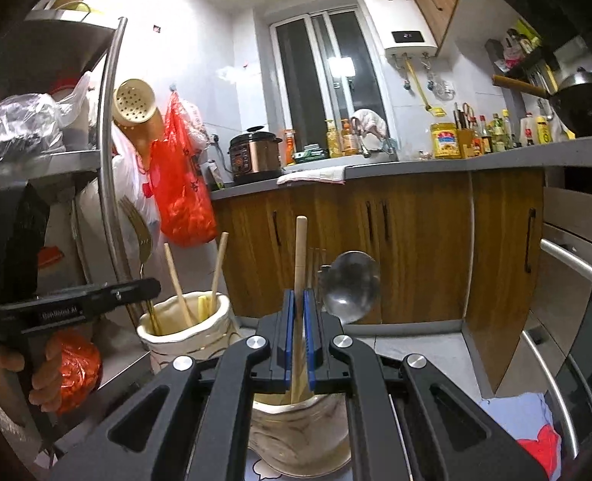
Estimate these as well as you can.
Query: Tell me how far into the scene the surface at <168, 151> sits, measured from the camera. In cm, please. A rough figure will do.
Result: 70
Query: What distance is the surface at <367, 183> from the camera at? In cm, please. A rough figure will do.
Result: 86
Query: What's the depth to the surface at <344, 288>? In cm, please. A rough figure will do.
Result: 16
